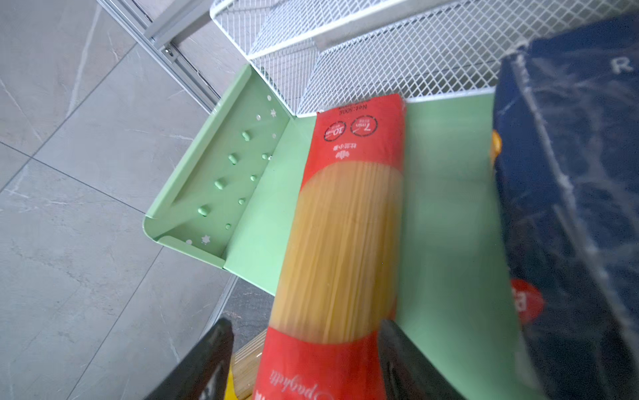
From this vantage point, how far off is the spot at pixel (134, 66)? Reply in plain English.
Looks like 17.2 in.
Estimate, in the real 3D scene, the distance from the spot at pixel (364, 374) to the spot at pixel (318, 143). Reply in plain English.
I'd say 6.0 in.
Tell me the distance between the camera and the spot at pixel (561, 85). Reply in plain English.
Around 3.3 in.
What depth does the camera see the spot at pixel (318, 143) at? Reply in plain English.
It's roughly 7.7 in from the lens.
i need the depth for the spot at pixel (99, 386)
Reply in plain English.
About 18.4 in from the camera.
